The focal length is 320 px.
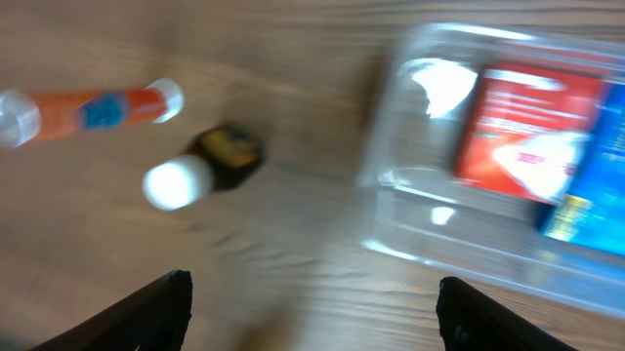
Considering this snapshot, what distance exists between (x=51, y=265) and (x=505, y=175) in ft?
1.650

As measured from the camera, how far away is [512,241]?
0.274 m

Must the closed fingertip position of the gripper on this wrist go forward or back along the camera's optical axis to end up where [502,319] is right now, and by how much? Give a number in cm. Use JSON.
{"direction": "back", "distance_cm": 2.9}

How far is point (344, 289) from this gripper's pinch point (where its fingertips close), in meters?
0.241

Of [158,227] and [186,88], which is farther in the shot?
[158,227]

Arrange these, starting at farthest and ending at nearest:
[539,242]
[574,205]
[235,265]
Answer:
[235,265], [539,242], [574,205]

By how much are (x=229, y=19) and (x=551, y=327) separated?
0.398 m

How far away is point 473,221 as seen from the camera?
27.6 centimetres

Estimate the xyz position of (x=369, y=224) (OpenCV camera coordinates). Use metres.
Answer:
(0.052, 0.045, 0.294)

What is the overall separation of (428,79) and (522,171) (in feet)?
0.317

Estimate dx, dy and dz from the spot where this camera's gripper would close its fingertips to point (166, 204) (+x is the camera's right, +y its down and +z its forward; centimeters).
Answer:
(-9.0, -1.6, 10.0)

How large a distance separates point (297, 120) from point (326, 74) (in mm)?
46

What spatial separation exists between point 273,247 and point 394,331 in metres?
0.151

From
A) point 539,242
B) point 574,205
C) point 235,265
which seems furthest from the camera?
point 235,265

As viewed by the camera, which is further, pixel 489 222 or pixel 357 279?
pixel 357 279

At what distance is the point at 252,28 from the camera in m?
0.263

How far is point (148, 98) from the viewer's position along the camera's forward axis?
0.263 meters

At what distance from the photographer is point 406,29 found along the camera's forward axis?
24.2cm

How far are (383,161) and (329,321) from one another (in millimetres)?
183

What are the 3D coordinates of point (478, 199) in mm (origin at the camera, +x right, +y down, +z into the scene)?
(140, 20, 269)

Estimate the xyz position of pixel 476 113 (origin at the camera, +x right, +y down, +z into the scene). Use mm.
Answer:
(119, -46, 232)

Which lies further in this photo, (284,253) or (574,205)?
(284,253)

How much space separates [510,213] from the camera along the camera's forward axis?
0.267m

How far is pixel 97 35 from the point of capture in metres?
0.290

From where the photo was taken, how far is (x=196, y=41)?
0.900 feet

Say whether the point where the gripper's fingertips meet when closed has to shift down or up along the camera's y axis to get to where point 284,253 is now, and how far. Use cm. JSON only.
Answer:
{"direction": "down", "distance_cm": 4.5}

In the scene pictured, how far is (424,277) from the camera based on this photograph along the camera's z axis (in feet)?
0.985
